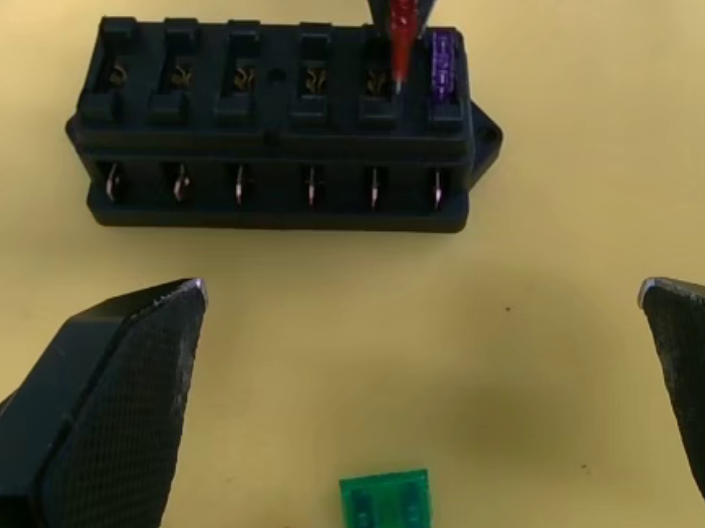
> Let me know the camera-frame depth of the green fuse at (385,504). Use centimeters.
Looks like 12.2 cm.
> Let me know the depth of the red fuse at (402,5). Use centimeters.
Looks like 12.9 cm.
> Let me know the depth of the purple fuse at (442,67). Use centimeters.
Looks like 13.8 cm.
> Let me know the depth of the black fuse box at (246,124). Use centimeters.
Looks like 13.5 cm.
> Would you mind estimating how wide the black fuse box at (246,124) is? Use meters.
I'd estimate 0.046 m.
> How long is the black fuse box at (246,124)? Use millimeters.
My estimate is 98 mm.
